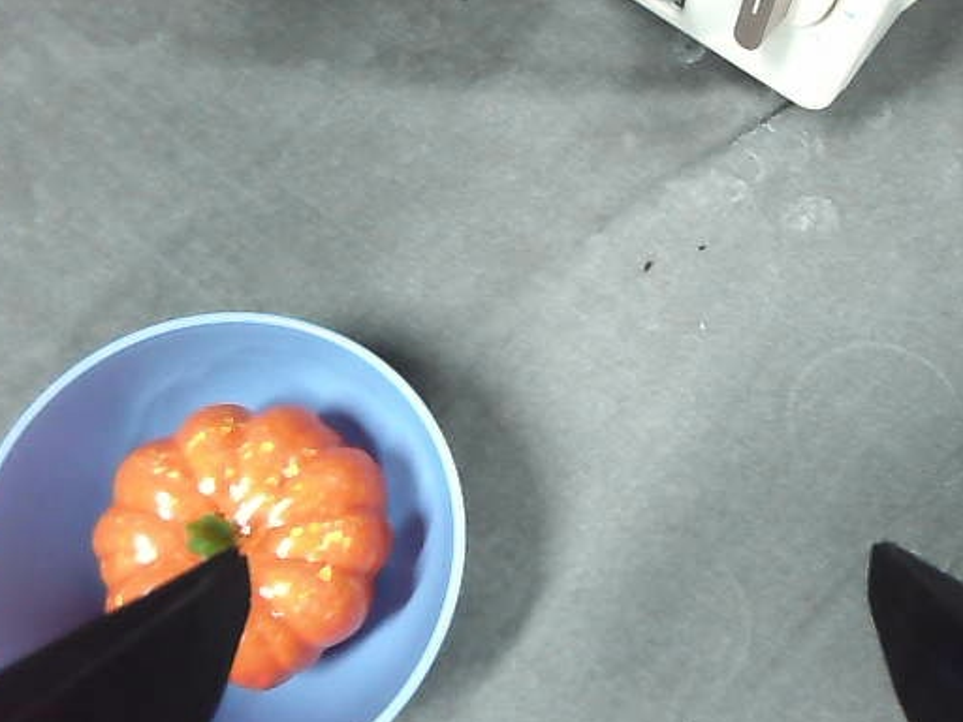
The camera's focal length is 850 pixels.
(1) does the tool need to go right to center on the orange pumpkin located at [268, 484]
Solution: nope
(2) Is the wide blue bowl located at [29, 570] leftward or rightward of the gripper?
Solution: left
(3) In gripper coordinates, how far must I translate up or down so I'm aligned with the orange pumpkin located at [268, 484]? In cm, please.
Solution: 4.4 down
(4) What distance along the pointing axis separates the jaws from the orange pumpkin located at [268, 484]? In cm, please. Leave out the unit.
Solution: 10.6
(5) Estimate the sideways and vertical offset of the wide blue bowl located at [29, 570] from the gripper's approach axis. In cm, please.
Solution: 15.2 to the left; 6.9 down
